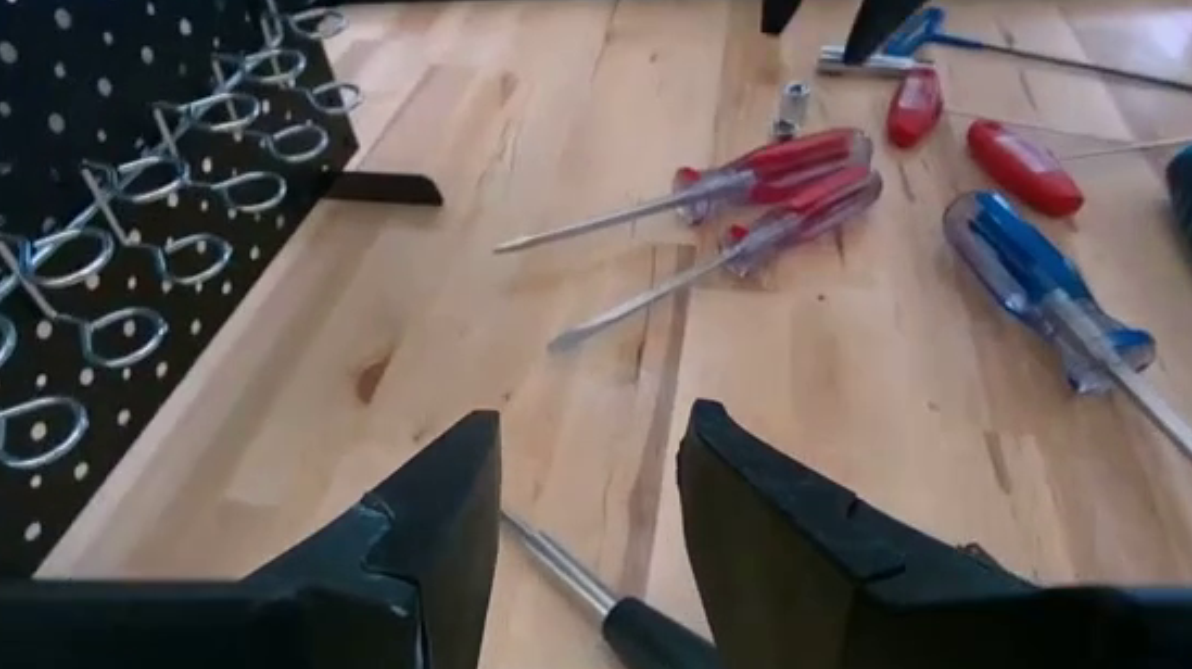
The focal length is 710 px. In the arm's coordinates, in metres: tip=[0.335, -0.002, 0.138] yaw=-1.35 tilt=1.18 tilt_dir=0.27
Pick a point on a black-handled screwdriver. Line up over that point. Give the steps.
Black-handled screwdriver: at (665, 654)
Spot straight below the gripper: below the image
Offset right in the image ≈ 0.015 m
Offset up in the image ≈ 0.018 m
Image right, in the arm's axes = (cos(yaw), sin(yaw)) = (cos(-1.35), sin(-1.35)) = (0.219, -0.976)
Image up, in the arm's axes = (-sin(yaw), cos(yaw)) = (0.976, 0.219)
Move = offset right × image right + offset up × image up = 0.015 × (0.219, -0.976) + 0.018 × (0.976, 0.219) = (0.021, -0.011) m
Target = tip + move = (0.335, -0.002) + (0.021, -0.011) = (0.356, -0.013) m
Length of the move = √(0.021² + (-0.011)²) = 0.024 m
Already lined up (within 0.02 m)? 0.024 ≥ 0.02, so no
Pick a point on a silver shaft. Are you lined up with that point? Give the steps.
Silver shaft: at (574, 576)
Spot straight below the gripper: below the image
Offset right in the image ≈ -0.011 m
Offset up in the image ≈ 0.055 m
Image right, in the arm's axes = (cos(yaw), sin(yaw)) = (cos(-1.35), sin(-1.35)) = (0.219, -0.976)
Image up, in the arm's axes = (-sin(yaw), cos(yaw)) = (0.976, 0.219)
Move = offset right × image right + offset up × image up = -0.011 × (0.219, -0.976) + 0.055 × (0.976, 0.219) = (0.051, 0.023) m
Target = tip + move = (0.335, -0.002) + (0.051, 0.023) = (0.386, 0.021) m
Length of the move = √(0.051² + 0.023²) = 0.056 m
Lined up (within 0.02 m)? 0.056 ≥ 0.02, so no
